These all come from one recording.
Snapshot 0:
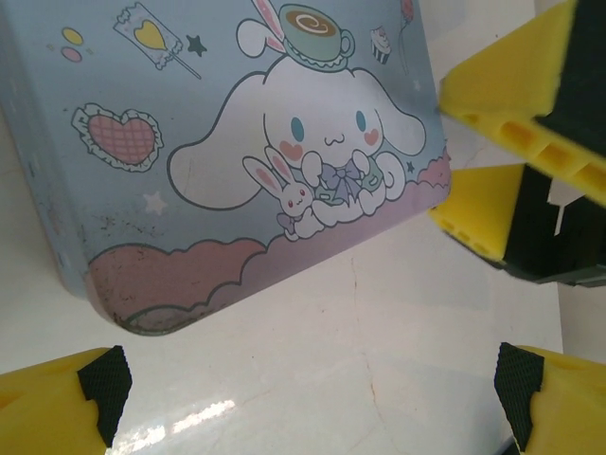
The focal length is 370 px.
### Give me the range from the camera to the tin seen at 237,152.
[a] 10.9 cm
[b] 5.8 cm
[a]

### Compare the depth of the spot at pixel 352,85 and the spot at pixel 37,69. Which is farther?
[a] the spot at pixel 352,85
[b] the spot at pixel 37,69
[a]

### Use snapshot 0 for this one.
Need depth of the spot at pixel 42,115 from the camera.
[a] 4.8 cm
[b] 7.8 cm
[b]

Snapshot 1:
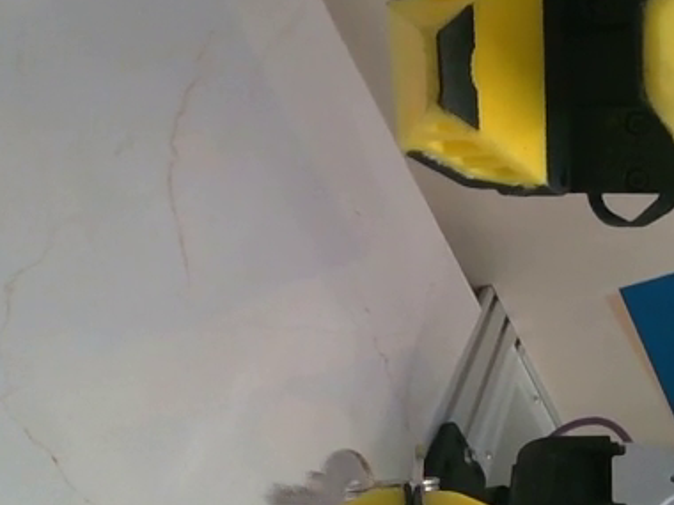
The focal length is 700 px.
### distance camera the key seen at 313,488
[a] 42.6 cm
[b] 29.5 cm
[a]

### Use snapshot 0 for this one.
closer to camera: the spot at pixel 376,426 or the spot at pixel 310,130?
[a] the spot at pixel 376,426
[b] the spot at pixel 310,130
[b]

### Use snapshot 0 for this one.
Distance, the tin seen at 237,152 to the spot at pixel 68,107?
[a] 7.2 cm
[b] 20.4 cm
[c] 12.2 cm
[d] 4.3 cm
[d]

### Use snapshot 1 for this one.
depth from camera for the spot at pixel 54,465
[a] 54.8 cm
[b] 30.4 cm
[b]

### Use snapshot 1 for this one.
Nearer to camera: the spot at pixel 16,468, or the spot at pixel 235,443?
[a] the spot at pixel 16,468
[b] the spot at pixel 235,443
[a]

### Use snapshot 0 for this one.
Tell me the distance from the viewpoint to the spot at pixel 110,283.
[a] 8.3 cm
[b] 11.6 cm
[a]

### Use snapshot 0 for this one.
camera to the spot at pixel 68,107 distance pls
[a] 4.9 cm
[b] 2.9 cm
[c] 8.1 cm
[c]

